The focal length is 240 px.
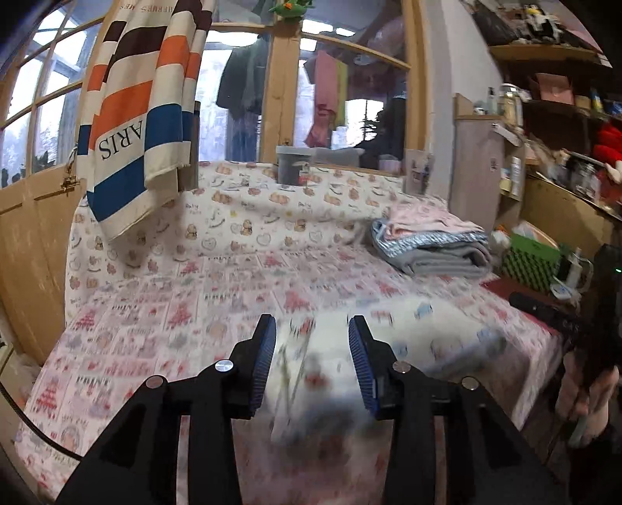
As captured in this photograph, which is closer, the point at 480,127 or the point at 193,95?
the point at 193,95

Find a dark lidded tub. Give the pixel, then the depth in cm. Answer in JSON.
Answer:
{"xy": [294, 165], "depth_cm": 56.4}

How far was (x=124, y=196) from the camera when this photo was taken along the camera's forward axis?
32.1cm

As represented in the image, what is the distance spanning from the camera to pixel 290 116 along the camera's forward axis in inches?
24.56

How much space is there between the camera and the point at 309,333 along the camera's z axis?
0.937 ft

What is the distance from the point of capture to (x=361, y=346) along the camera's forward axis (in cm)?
9.4

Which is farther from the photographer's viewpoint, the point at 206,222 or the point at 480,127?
the point at 480,127

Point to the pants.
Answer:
(389, 334)

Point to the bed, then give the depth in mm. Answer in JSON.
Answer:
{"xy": [163, 311], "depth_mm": 308}

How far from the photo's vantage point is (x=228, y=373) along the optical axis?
7.0 cm

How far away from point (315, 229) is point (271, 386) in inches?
17.41

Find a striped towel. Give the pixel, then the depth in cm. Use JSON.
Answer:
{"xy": [136, 117], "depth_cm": 28.0}

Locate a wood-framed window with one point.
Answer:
(284,97)

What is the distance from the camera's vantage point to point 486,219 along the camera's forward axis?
0.615m

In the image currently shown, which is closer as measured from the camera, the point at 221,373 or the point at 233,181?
the point at 221,373

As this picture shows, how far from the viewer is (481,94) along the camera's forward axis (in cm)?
60.1

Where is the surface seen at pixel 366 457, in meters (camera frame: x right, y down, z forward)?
(0.047, 0.165, 0.143)

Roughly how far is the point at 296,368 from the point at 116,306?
315 mm

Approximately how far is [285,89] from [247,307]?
2.070ft

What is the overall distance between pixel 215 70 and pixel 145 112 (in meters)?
0.732

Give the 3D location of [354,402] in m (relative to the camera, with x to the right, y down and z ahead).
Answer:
(0.043, 0.138, 0.198)

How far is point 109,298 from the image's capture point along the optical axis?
0.308 meters
